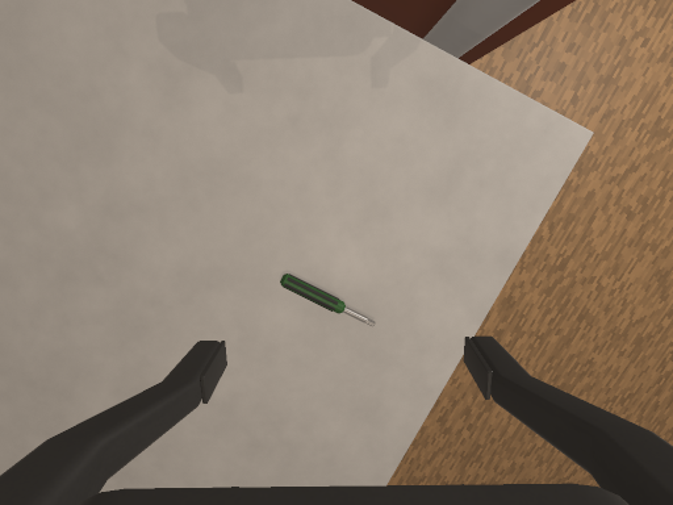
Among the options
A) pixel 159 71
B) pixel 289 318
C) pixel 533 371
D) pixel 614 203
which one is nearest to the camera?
pixel 159 71

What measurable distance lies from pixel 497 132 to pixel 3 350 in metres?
0.580

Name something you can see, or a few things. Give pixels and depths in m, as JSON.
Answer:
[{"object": "screwdriver", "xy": [320, 297], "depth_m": 0.444}]

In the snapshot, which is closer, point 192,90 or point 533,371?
point 192,90

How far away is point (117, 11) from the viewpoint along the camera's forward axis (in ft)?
1.275

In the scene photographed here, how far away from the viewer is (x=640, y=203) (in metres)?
1.232

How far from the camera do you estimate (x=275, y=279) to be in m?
0.453

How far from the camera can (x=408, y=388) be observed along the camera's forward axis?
0.489 meters

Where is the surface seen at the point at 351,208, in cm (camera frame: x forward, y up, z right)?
(43.8, 4.6, 1.6)

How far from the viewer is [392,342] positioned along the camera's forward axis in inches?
18.68

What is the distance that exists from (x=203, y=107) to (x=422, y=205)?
0.793 feet

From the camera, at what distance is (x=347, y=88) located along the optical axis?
410 millimetres

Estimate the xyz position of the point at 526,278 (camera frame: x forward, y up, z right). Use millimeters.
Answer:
(1276, -78, 579)

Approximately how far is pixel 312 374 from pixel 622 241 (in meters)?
1.192

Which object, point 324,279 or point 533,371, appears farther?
point 533,371

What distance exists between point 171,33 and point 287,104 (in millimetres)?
124

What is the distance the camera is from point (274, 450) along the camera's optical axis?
1.648 feet

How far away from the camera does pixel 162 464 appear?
50.2 cm
